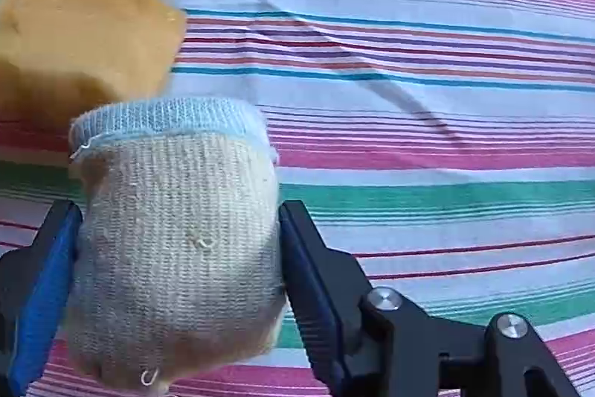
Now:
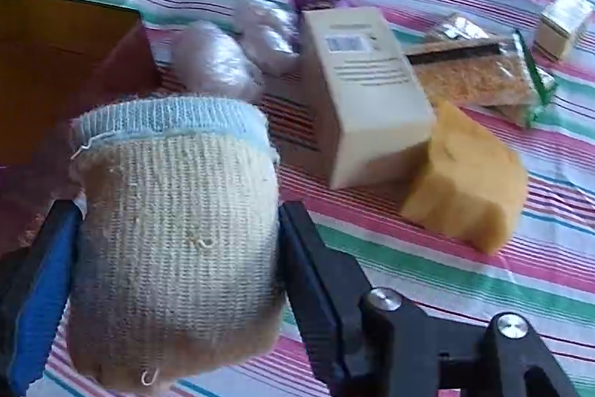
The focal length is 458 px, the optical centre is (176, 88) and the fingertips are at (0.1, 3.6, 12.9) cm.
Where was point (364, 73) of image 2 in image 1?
out of view
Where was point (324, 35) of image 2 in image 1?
out of view
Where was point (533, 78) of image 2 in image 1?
out of view
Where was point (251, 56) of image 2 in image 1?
out of view
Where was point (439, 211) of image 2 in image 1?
[24, 99]
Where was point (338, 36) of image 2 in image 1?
out of view
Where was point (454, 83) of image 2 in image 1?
out of view
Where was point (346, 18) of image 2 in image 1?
out of view
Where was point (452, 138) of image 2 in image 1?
[23, 3]
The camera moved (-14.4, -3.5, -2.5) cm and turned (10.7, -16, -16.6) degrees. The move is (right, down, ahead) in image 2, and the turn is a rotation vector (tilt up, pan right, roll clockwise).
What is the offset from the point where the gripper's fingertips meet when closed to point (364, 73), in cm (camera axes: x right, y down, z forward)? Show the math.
Match in image 1: out of view, so can't triangulate
Depth by eye ≈ 22.7 cm
Right of the camera ≈ 9.9 cm
Down from the camera ≈ -0.8 cm
From the fingertips = (right, down, depth) − fingertips = (9.9, -0.8, 22.7) − (0.1, 3.6, 12.9) = (9.8, -4.4, 9.8) cm
Would the fingertips close on that exact spot? no
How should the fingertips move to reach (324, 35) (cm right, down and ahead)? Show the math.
Match in image 1: out of view, so can't triangulate
Depth by eye ≈ 25.2 cm
Right of the camera ≈ 8.5 cm
Down from the camera ≈ -3.0 cm
From the fingertips = (right, down, depth) − fingertips = (8.5, -3.0, 25.2) − (0.1, 3.6, 12.9) = (8.4, -6.6, 12.3) cm
Would the fingertips close on that exact spot? no
